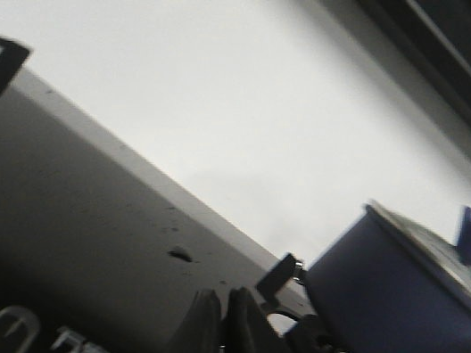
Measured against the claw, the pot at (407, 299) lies right.
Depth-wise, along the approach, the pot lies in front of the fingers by 15.2cm.
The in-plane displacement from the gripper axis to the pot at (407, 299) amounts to 12.2cm to the right and 9.5cm down.
